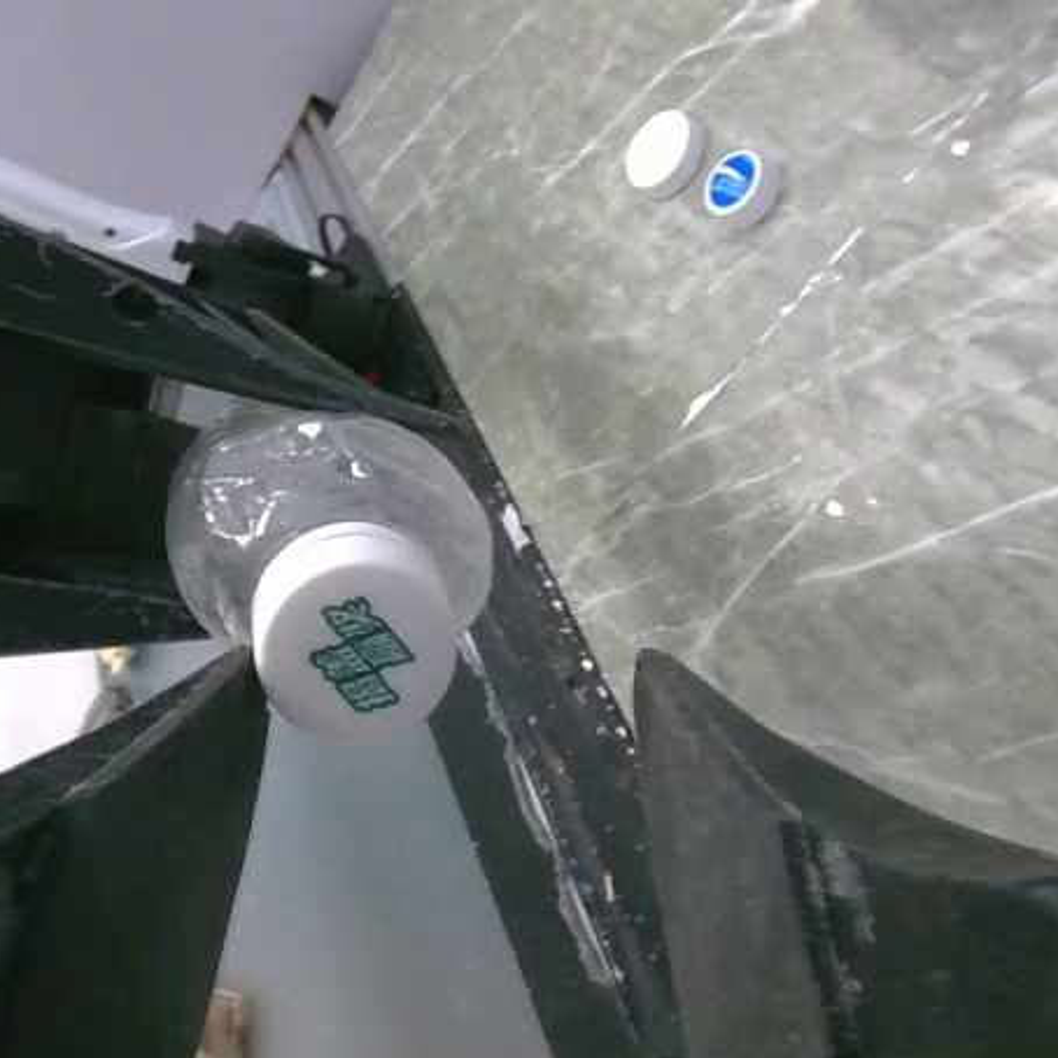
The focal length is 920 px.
Tell me how far it is between the white cap at pixel (355,628) and the bottle at pixel (329,541). Measure in centimeters. Just the number.
Answer: 1.3
How wide is the white cap at pixel (355,628) from the gripper's point of view? Measure in centimeters. Just the number.
Answer: 2.8
